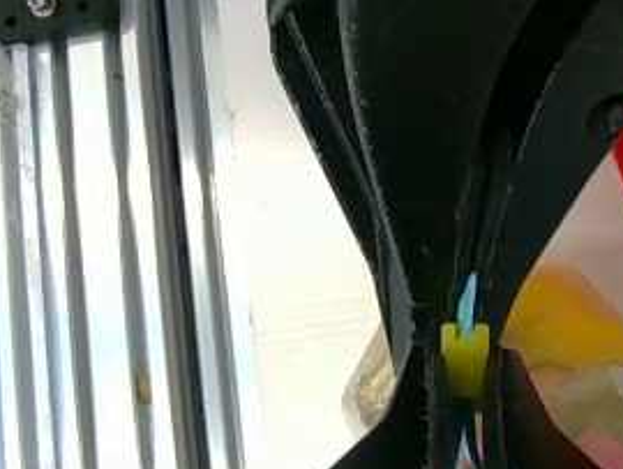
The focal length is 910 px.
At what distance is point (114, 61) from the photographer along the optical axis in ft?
1.616

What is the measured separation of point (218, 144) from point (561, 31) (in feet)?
1.228

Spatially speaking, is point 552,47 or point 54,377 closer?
point 552,47

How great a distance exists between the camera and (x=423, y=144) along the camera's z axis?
0.119 m

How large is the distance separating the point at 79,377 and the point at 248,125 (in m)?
0.149

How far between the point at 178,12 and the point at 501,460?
430mm

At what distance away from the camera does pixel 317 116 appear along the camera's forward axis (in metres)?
0.174

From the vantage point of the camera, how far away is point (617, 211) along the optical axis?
40.2 centimetres

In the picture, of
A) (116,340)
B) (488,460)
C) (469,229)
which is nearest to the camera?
(488,460)

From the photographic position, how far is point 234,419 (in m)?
0.443

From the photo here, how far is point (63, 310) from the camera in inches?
18.81

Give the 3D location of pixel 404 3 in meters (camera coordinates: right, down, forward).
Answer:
(0.009, -0.023, 0.091)

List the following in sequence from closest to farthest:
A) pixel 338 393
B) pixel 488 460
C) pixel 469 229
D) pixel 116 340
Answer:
pixel 488 460, pixel 469 229, pixel 338 393, pixel 116 340

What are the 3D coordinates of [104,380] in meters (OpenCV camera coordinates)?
(-0.098, 0.071, 0.465)

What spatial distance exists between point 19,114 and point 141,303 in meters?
0.123

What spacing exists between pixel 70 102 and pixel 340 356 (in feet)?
0.642

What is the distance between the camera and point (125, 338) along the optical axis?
0.466 metres

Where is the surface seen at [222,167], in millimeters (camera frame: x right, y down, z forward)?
(-42, -33, 466)

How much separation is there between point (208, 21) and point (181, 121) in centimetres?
5.3

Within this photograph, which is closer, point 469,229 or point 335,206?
point 469,229

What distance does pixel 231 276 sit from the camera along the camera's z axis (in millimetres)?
455

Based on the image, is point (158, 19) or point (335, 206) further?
point (158, 19)

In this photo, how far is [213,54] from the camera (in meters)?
0.478
